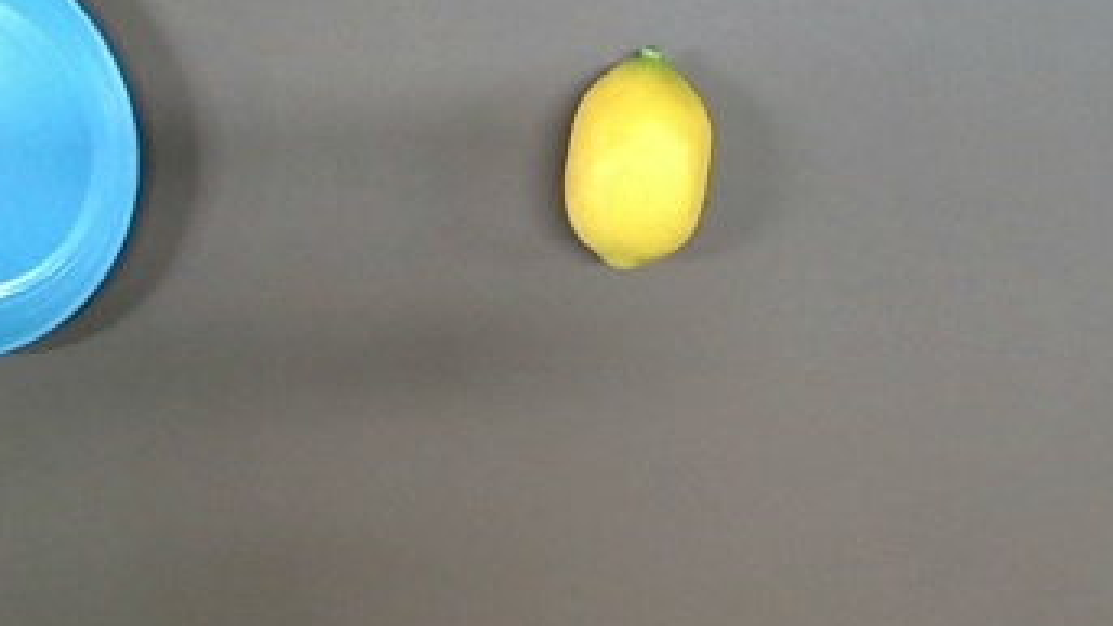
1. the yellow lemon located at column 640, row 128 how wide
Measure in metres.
0.057 metres.
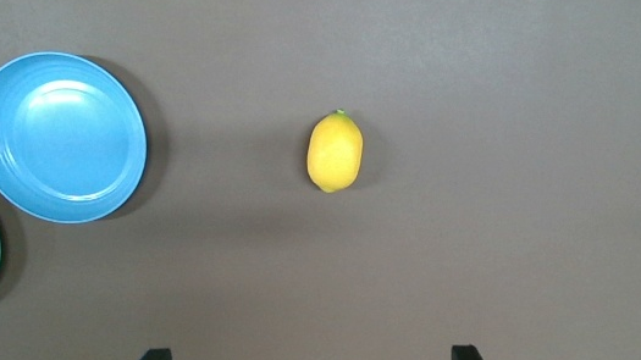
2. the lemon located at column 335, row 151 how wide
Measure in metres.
0.056 metres.
